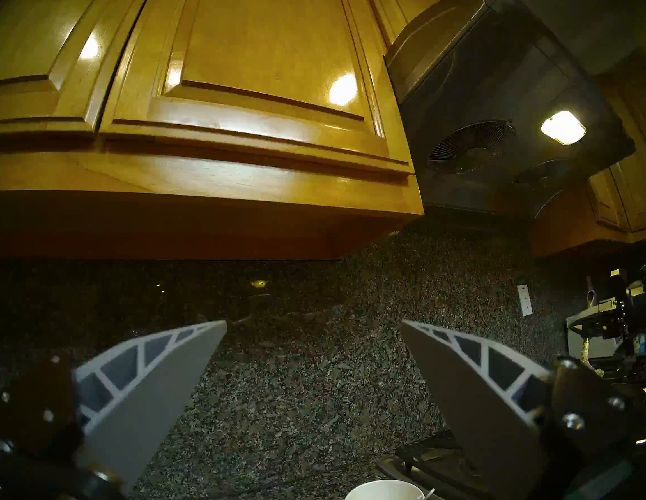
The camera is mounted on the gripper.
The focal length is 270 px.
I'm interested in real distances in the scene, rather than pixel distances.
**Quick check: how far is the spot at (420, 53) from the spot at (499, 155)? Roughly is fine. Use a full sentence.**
The distance of the spot at (420, 53) from the spot at (499, 155) is about 37 cm.

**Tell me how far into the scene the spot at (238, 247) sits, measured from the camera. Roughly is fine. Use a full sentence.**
From the viewpoint of this photo, the spot at (238, 247) is 54 cm away.

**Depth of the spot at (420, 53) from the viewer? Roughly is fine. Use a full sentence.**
Measured from the camera, the spot at (420, 53) is 41 cm away.

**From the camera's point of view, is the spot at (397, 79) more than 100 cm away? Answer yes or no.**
No.

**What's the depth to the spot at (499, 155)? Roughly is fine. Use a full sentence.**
The spot at (499, 155) has a depth from the camera of 64 cm.

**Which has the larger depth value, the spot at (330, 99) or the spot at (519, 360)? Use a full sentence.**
Comparing the spot at (330, 99) with the spot at (519, 360), the object at greater depth is the spot at (330, 99).

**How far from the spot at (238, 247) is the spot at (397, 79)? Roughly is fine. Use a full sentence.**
The 3D distance between the spot at (397, 79) and the spot at (238, 247) comes to 43 cm.

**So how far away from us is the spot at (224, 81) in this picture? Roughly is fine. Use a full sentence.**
The image puts the spot at (224, 81) at a depth of 31 cm.

